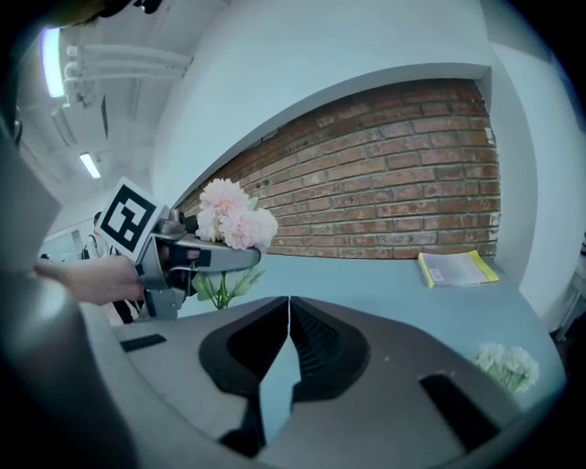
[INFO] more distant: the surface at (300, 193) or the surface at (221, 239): The surface at (300, 193)
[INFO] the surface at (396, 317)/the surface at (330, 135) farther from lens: The surface at (330, 135)
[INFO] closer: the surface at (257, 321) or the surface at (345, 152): The surface at (257, 321)
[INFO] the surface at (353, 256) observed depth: 59.4 cm
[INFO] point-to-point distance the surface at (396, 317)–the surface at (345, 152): 57.3 cm
